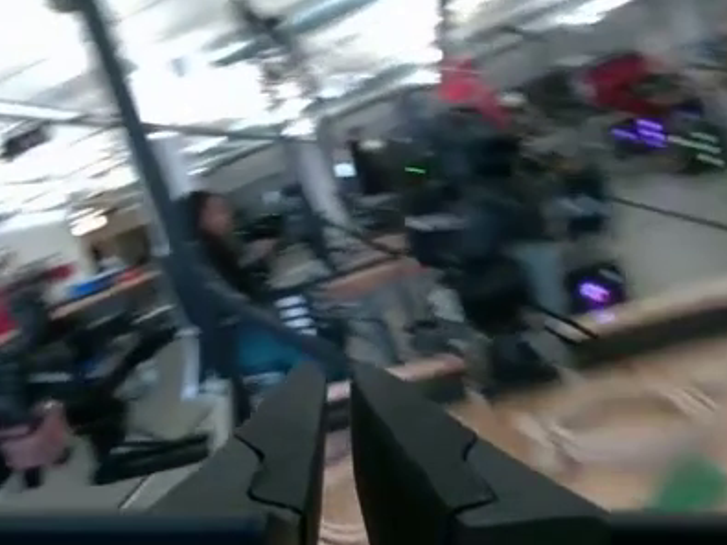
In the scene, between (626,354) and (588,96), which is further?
(588,96)

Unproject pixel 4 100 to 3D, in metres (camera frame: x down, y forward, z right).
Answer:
(-1.254, 4.046, -2.599)

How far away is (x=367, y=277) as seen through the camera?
206.0 centimetres

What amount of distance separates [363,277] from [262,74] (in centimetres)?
290.3

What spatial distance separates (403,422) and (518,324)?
68.5cm

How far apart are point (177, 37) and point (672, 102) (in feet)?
12.428

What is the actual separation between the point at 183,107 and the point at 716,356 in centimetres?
430.9

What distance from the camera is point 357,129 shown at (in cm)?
463.6

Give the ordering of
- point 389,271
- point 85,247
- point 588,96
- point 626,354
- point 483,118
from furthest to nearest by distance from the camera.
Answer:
1. point 588,96
2. point 85,247
3. point 389,271
4. point 626,354
5. point 483,118

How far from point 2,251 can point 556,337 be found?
4463 millimetres

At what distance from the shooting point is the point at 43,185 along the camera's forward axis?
4300 mm

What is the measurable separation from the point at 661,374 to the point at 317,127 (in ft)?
13.616

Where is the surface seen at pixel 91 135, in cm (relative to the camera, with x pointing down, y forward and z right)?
(-107.1, 444.0, -212.1)

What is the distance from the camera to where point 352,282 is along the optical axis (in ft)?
6.859

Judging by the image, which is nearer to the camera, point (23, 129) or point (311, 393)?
point (311, 393)

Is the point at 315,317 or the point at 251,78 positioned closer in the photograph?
the point at 315,317

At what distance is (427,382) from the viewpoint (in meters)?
0.809

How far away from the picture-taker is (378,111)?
15.300ft

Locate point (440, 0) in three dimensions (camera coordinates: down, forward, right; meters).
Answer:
(-2.061, 4.685, 0.569)

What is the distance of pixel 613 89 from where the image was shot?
497.6 centimetres

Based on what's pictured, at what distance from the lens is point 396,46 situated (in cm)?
464.6

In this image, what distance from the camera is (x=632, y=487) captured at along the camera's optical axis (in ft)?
1.586

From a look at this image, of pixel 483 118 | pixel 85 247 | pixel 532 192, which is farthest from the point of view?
pixel 85 247
